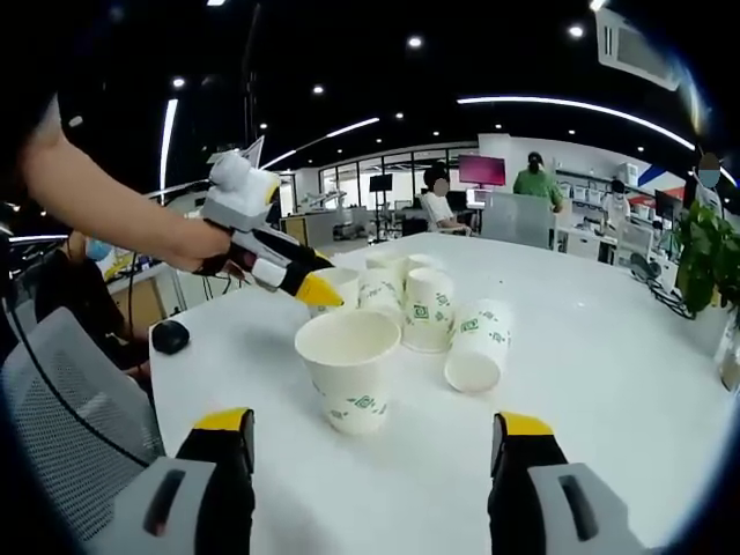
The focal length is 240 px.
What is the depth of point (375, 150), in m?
5.010
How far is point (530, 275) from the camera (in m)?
0.517
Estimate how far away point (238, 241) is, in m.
0.209
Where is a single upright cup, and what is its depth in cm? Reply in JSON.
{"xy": [348, 368], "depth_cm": 13.9}
